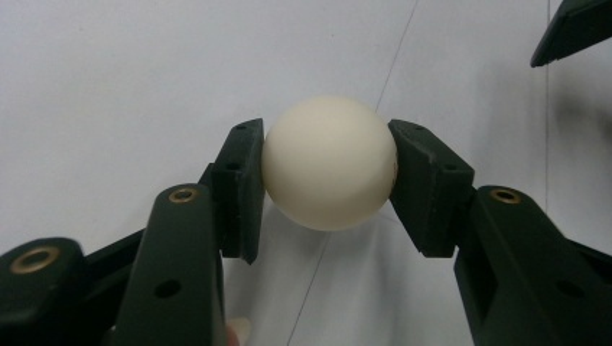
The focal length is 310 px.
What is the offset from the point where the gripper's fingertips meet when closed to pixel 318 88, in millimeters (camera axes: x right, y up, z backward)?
(1, 37, -46)

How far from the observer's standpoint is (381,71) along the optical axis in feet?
0.557

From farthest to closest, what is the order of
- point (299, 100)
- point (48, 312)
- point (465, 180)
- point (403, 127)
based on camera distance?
point (299, 100) > point (403, 127) > point (465, 180) > point (48, 312)

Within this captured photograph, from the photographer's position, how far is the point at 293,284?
0.353ft

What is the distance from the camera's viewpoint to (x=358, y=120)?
75 mm

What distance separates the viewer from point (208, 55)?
14.9 centimetres

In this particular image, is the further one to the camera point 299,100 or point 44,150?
point 299,100

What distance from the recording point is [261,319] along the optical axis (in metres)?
0.101

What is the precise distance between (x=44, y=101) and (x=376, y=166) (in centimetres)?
12.9

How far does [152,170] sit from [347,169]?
0.081 metres

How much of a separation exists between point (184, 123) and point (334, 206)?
8.5 centimetres

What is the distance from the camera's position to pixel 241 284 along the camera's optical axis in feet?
0.341

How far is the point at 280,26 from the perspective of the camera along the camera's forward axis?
0.170 meters

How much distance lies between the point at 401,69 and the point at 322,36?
1.88 inches

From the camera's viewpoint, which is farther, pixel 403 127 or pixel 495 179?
pixel 495 179

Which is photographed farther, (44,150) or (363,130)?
(44,150)

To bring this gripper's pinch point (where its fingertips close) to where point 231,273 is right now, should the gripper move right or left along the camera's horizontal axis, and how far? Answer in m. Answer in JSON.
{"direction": "left", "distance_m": 0.030}

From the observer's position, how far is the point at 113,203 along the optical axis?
0.107 m

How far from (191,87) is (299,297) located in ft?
0.325

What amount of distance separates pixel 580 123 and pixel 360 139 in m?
0.189

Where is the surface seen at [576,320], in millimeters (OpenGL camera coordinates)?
(37, -20, -43)

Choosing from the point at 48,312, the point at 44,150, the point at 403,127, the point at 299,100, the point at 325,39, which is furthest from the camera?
the point at 325,39

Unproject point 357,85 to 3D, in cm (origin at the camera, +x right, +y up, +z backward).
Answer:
(2.6, 4.5, -16.0)

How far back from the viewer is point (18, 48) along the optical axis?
0.422 feet

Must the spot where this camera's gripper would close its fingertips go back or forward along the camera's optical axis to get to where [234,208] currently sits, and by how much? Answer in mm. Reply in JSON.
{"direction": "back", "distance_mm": 35}

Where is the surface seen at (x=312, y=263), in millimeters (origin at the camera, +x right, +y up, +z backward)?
(2, -32, -113)

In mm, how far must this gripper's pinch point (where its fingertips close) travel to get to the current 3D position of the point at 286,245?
34
